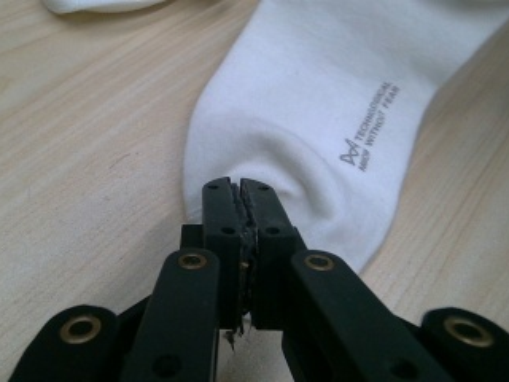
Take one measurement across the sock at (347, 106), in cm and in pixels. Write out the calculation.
Real span ≈ 8.5 cm
Edges: (238, 42), (412, 144)
Apparent span = √((412 - 238)² + (144 - 42)²) = 202 px
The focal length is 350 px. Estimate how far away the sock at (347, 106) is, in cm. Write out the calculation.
Depth = focal length · real span / apparent span = 350 · 8.5 / 202 = 14.7 cm
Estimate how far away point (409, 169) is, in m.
0.138
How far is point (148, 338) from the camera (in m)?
0.052
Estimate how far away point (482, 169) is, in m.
0.143
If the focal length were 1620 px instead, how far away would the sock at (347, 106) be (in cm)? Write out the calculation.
Depth = focal length · real span / apparent span = 1620 · 8.5 / 202 = 68.2 cm
